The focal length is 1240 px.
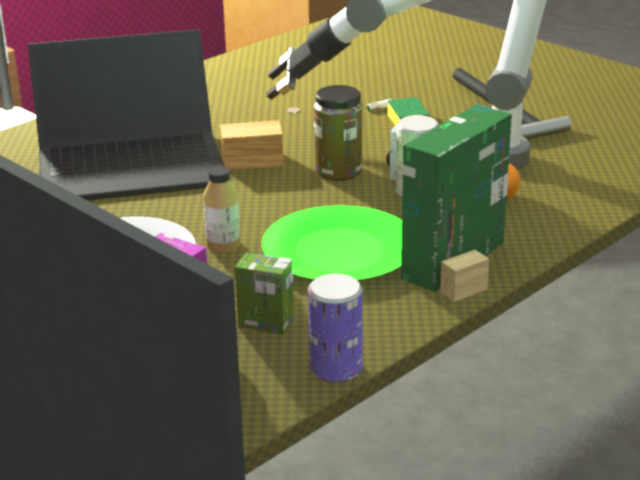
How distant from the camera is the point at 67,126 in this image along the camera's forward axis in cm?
214.2

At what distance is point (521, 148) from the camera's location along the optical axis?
2045 mm

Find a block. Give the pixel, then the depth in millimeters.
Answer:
(252, 145), 2056 millimeters

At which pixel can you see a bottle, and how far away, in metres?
(221, 212), 1.792 metres

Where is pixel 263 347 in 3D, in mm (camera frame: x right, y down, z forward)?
(-73, 139, 1603)

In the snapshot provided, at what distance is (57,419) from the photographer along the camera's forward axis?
1.67m

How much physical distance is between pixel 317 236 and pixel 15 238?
47.9 centimetres

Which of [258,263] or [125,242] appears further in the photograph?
[258,263]

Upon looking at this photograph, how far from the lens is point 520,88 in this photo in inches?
77.89

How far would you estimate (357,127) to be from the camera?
6.531 ft

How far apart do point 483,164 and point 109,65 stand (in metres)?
0.77

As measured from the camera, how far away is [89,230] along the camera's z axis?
1.42m

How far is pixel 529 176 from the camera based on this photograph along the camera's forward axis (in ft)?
6.67

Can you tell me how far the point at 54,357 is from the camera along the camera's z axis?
5.271 ft

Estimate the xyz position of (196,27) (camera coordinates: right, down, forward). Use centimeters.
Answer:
(-45.2, -77.8, 452.5)

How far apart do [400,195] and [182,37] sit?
0.52 m

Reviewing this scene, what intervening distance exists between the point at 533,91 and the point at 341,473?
0.88 meters

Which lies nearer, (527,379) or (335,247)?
(335,247)

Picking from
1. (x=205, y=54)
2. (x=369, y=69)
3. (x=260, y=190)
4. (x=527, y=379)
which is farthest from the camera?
(x=205, y=54)
